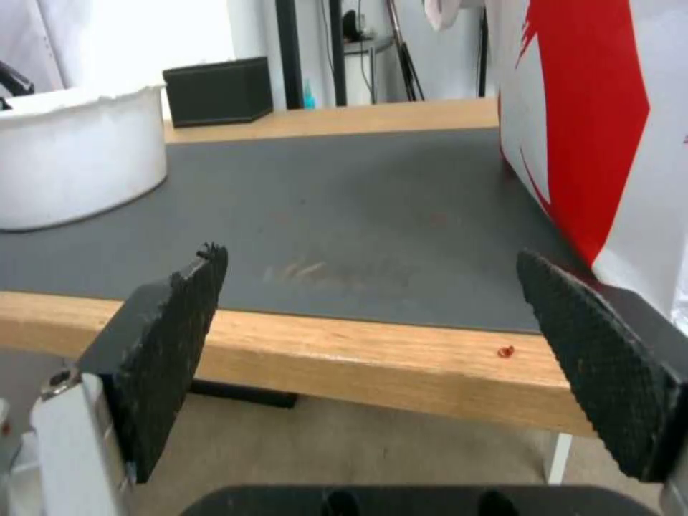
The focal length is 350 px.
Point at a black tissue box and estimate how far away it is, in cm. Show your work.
Position in the image: (230, 92)
Edge pixels: (168, 100), (270, 87)
Size in the image = √((270 - 168)² + (100 - 87)²) = 103 px
True size ≈ 22.6 cm
Distance from the camera = focal length × true size / size in the image = 350 × 22.6 / 103 = 76.8 cm
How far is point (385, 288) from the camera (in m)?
0.231
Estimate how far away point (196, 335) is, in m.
0.103
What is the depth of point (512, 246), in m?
0.253
